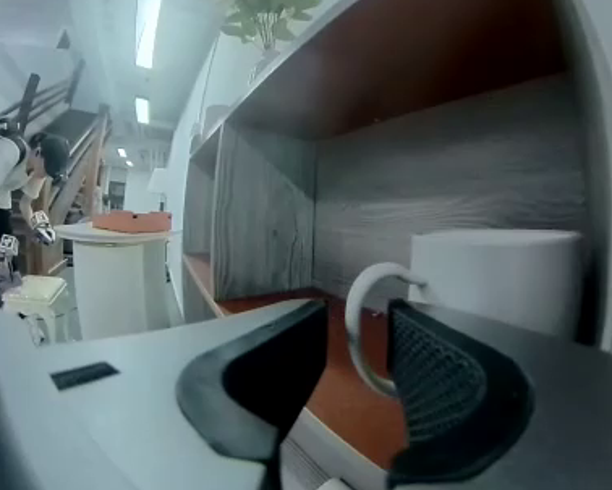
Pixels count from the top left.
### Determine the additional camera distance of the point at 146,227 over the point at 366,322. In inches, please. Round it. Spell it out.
Twenty-nine inches

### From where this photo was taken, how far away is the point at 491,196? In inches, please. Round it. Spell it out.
Six inches

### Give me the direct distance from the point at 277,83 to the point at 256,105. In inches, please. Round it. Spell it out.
Two inches

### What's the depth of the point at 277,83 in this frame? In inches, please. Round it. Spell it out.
Seven inches

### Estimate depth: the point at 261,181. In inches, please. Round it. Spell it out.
Twelve inches

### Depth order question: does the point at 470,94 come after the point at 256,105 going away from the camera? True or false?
False

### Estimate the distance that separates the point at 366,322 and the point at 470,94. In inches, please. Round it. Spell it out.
Nine inches

